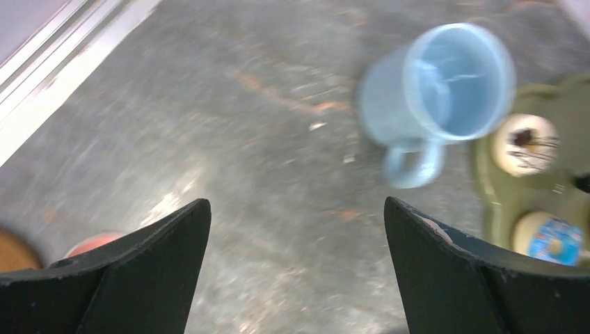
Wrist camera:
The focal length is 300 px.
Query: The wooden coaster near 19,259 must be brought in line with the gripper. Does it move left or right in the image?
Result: right
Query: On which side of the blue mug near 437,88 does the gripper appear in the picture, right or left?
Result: left
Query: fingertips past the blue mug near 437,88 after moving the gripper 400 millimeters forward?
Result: yes
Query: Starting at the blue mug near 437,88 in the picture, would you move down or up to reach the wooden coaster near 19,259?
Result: down
